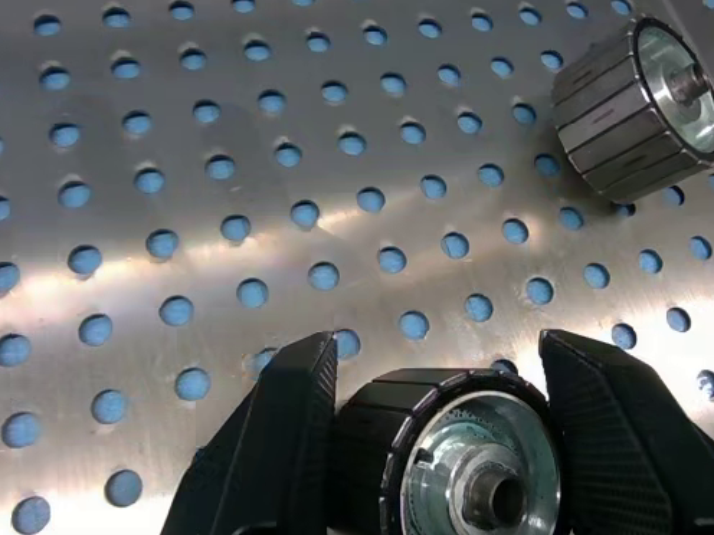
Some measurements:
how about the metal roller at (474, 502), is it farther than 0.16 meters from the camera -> No
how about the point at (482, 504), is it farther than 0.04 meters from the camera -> Yes
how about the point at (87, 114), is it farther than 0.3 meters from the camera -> No
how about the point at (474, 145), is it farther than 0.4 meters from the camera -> No
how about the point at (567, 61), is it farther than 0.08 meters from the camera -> Yes
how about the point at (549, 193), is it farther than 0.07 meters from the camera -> Yes
